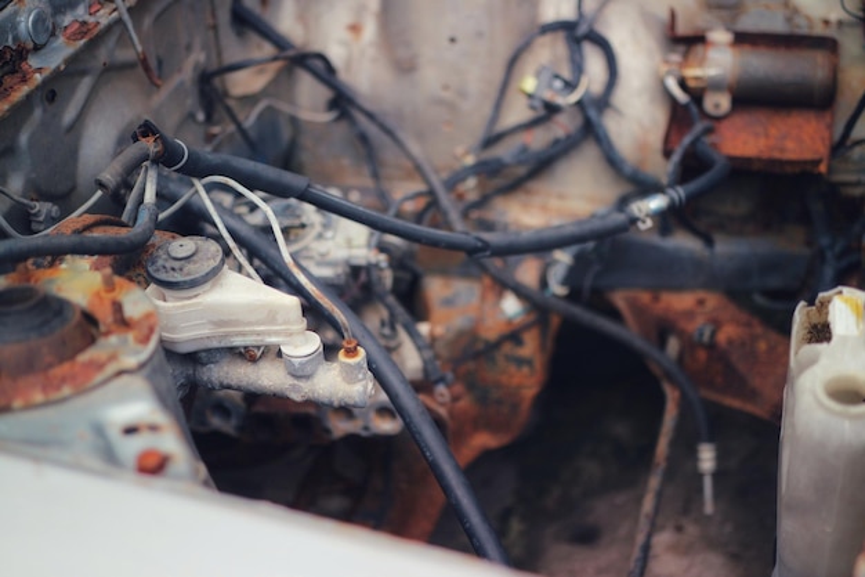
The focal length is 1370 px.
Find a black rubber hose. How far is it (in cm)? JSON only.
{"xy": [376, 219], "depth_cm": 115.9}
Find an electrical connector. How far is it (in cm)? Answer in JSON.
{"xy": [708, 473], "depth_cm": 134.0}
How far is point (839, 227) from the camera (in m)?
1.371
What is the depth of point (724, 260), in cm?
141.2
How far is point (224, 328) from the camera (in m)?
1.009
